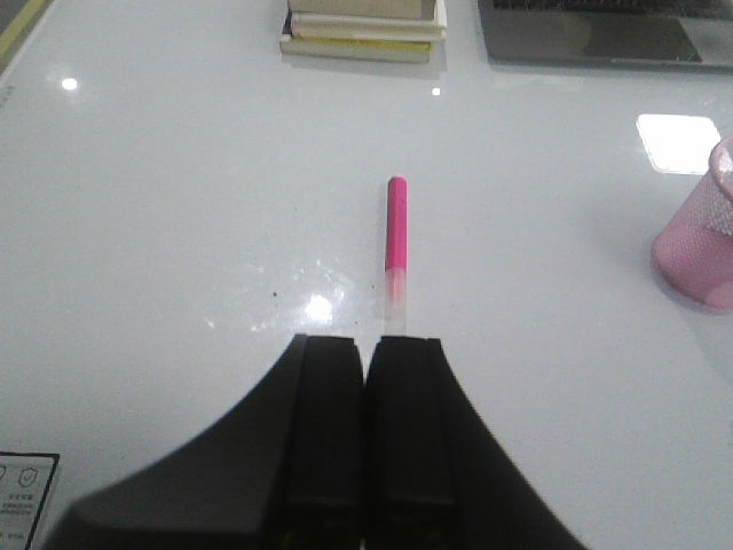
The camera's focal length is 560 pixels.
Is it the point at (528, 444) or the point at (564, 163) that's farther from the camera? Answer in JSON.

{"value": "point at (564, 163)"}

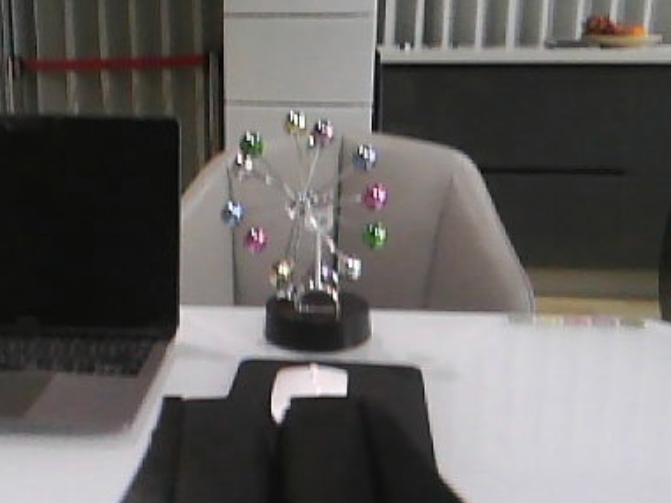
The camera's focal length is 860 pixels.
Is it the point at (189, 233) or the point at (333, 428) that's farther from the camera? Answer in JSON.

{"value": "point at (189, 233)"}

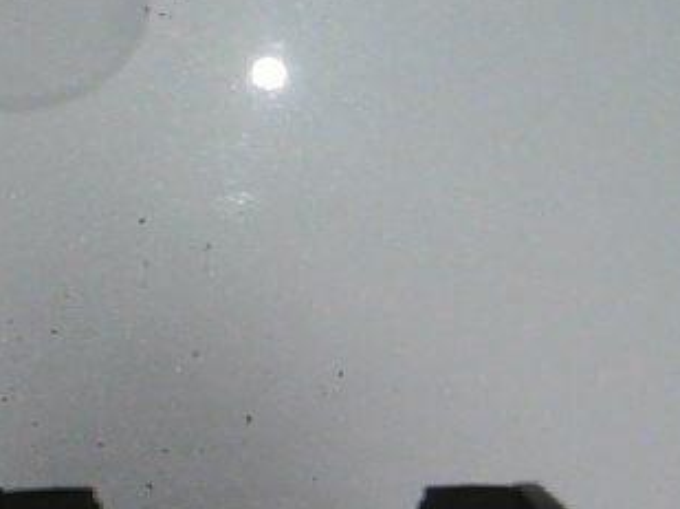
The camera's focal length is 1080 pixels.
Is it the point at (678, 309) or the point at (183, 481) that's farther from the camera? Answer in JSON.

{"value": "point at (678, 309)"}

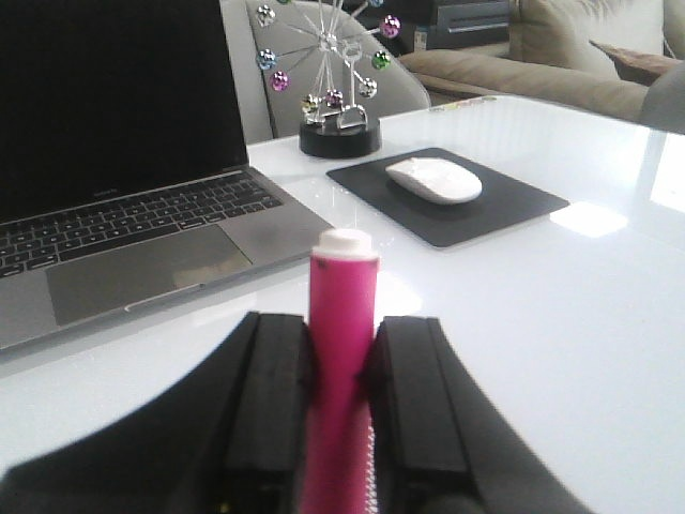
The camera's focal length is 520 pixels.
Is it the point at (499, 286) or the point at (240, 64) that's farther from the camera? Answer in JSON.

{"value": "point at (240, 64)"}

